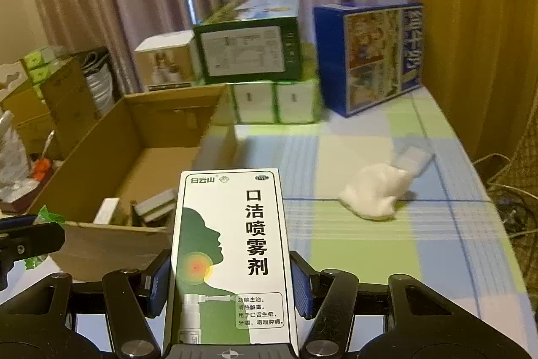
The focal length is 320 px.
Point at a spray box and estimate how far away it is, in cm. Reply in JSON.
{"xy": [231, 294], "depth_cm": 11.8}
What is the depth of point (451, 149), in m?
0.496
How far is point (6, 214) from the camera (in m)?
1.044
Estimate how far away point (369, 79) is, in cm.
60.1
